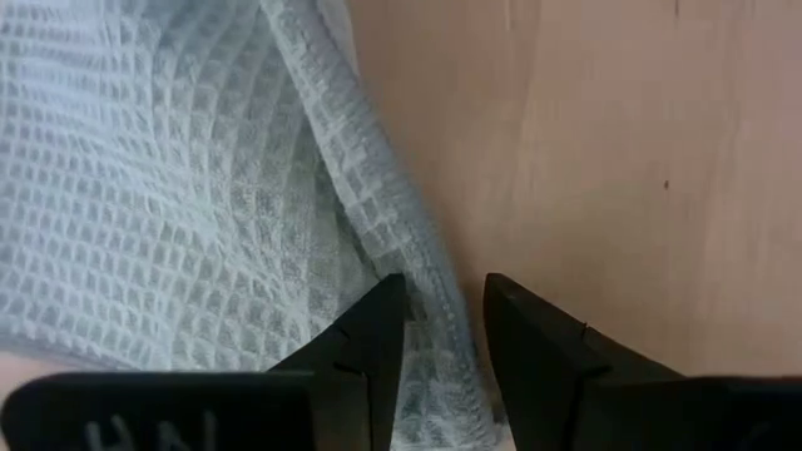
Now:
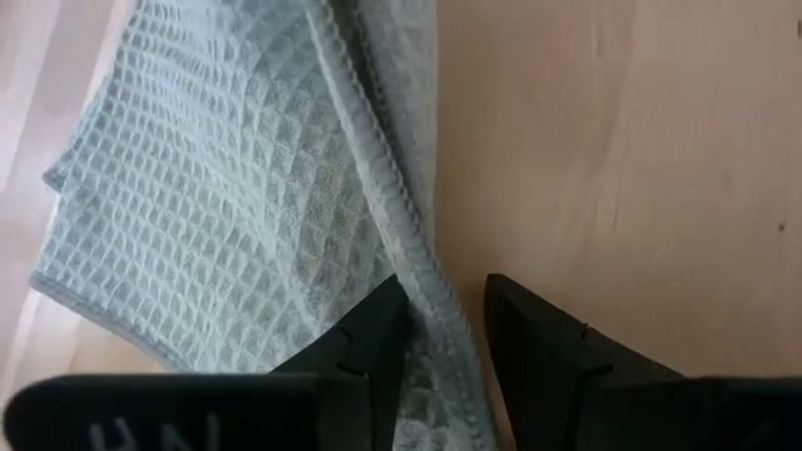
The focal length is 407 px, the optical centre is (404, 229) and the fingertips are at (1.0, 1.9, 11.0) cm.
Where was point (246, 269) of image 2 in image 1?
[185, 262]
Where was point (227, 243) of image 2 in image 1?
[161, 240]
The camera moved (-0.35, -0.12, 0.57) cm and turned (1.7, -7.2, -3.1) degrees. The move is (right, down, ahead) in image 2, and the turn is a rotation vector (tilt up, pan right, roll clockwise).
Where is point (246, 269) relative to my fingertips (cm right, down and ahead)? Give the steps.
In image 1: (185, 262)
Lens distortion: small
Without the rotation = (185, 262) rotated by (-1.7, 7.2, 3.1) degrees = (245, 262)
Disparity in y = 262 - 269 = -7 px, too small to triangulate
Depth: about 13.3 cm
Right of the camera = (x - centre x) * depth / focal length = (246 - 404) * 13.3 / 407 = -5.2 cm
Down from the camera = (y - centre y) * depth / focal length = (269 - 229) * 13.3 / 407 = 1.3 cm
From the fingertips = (right, down, depth) - fingertips = (-5.2, 1.3, 13.3) - (1.0, 1.9, 11.0) = (-6.2, -0.6, 2.3) cm
Would closing now pinch that exact spot? no
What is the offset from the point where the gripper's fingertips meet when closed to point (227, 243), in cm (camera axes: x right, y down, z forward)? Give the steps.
In image 1: (161, 240)
Lens distortion: small
Without the rotation = (161, 240) rotated by (-1.7, 7.2, 3.1) degrees = (225, 240)
Disparity in y = 240 - 243 = -3 px, too small to triangulate
Depth: about 13.8 cm
Right of the camera = (x - centre x) * depth / focal length = (227 - 404) * 13.8 / 407 = -6.0 cm
Down from the camera = (y - centre y) * depth / focal length = (243 - 229) * 13.8 / 407 = 0.5 cm
From the fingertips = (right, down, depth) - fingertips = (-6.0, 0.5, 13.8) - (1.0, 1.9, 11.0) = (-7.0, -1.4, 2.8) cm
Would closing now pinch that exact spot? no
